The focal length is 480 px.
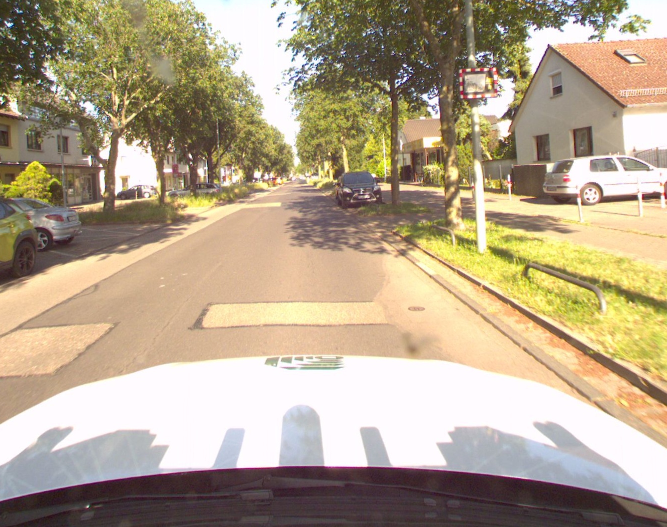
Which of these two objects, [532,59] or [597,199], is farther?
[532,59]

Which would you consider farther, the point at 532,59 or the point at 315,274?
the point at 532,59

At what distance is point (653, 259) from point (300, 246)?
613cm

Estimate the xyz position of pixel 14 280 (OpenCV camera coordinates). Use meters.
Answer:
(-5.70, 0.30, 8.37)

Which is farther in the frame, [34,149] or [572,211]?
[34,149]

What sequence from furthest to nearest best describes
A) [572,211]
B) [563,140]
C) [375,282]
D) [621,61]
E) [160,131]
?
1. [160,131]
2. [563,140]
3. [621,61]
4. [572,211]
5. [375,282]

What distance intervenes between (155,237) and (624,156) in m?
14.2

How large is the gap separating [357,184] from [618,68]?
1134 centimetres

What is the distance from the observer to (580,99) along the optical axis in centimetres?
1988

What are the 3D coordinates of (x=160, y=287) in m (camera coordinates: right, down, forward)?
(-2.54, 0.33, 7.01)

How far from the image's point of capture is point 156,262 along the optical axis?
9119 millimetres

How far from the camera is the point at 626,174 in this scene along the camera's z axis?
14.7 meters

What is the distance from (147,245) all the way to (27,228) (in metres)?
3.17

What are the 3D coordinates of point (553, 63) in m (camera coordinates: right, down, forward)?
(9.90, -8.91, 21.38)

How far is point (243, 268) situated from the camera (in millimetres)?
8055

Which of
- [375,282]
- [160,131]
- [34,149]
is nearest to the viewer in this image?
[375,282]

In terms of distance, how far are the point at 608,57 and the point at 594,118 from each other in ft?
10.1

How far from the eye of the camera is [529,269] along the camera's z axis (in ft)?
20.9

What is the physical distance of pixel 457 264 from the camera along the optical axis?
763 centimetres

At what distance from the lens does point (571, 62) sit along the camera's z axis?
65.9ft

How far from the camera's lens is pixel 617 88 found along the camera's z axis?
17.7m

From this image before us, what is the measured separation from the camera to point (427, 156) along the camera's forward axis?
43036 millimetres

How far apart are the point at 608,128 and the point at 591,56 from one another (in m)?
3.65
